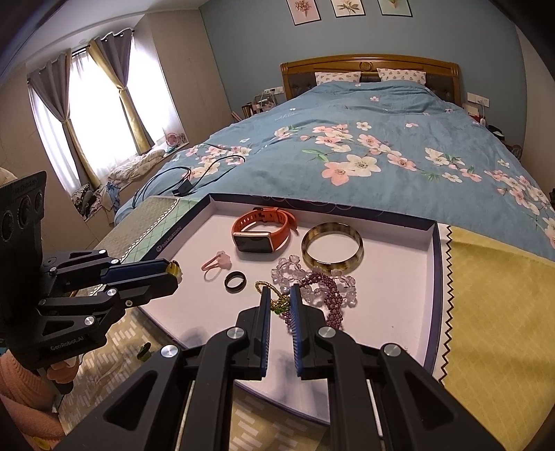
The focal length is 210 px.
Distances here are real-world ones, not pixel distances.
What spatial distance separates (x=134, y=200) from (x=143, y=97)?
1.933 m

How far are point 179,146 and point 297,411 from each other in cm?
261.6

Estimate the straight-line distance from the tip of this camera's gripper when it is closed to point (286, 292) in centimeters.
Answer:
5.4

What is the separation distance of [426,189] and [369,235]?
0.274 metres

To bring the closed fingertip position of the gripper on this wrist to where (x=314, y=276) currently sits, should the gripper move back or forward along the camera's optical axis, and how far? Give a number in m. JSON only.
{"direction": "forward", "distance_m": 0.045}

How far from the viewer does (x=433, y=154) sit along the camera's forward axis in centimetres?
51.9

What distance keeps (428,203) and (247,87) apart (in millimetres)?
2668

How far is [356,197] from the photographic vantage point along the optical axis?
0.382 m

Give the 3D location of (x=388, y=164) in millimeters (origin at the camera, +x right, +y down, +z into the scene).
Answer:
(267, -185, 446)

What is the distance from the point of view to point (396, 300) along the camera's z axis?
0.152m

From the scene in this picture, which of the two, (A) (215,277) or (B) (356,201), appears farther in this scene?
(B) (356,201)

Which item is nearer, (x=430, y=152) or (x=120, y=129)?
(x=430, y=152)

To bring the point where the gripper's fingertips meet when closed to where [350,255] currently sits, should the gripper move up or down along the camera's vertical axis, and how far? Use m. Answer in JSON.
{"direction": "up", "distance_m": 0.022}

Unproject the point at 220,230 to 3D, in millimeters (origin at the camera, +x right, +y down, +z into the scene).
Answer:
(-77, -13, 276)

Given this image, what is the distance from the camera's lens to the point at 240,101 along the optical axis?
233.6cm

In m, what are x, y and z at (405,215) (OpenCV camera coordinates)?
(0.124, -0.024, 0.181)

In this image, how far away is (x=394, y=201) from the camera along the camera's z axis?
35.0 centimetres

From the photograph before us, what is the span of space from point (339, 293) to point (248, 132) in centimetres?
110.6

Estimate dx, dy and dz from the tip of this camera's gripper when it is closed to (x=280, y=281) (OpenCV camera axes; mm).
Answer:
(1, 2, 66)

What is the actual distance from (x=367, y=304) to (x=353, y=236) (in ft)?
0.256

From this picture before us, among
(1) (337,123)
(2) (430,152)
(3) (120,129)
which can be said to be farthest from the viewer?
(3) (120,129)

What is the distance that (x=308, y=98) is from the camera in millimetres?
1373

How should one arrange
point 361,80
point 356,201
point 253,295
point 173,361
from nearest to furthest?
point 173,361 → point 253,295 → point 356,201 → point 361,80

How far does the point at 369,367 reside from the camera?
2.46 inches

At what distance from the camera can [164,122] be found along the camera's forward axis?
206.7 centimetres

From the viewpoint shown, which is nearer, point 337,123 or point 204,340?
point 204,340

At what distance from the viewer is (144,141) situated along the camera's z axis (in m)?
1.918
